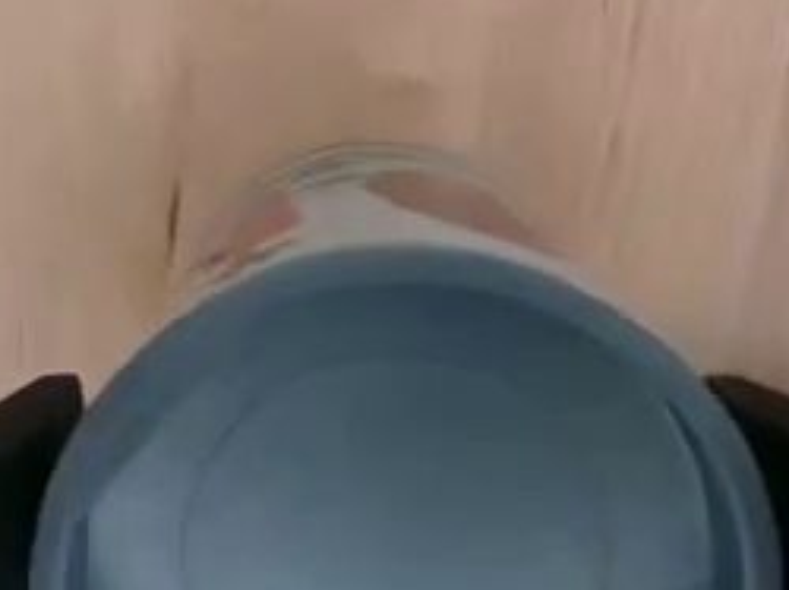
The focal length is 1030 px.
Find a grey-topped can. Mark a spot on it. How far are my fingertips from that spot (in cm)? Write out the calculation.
Where the fingertips would meet: at (407, 412), depth ≈ 10.9 cm
Grey-topped can: at (408, 515), depth ≈ 8.7 cm
Forward = object depth - fingertip depth = 8.7 - 10.9 = -2.2 cm
Right of the fingertips ≈ -0.2 cm
Down from the fingertips ≈ 0.5 cm
Distance = √(forward² + right² + down²) = √((-2.2)² + (-0.2)² + 0.5²) = 2.3 cm
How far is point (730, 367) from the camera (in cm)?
16.2
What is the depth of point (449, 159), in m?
0.155
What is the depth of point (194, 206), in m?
0.158
